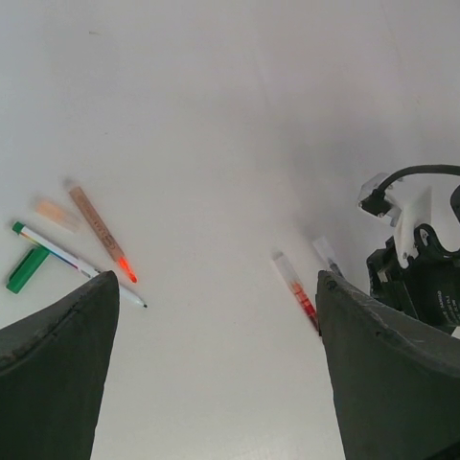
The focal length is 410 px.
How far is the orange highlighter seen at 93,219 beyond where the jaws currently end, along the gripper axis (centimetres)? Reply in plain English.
Along where the gripper points, the separation between its tips and the orange highlighter seen at 93,219 is 16.5 cm.
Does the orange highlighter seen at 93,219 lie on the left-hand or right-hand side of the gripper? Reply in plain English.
The orange highlighter seen at 93,219 is positioned to the gripper's left.
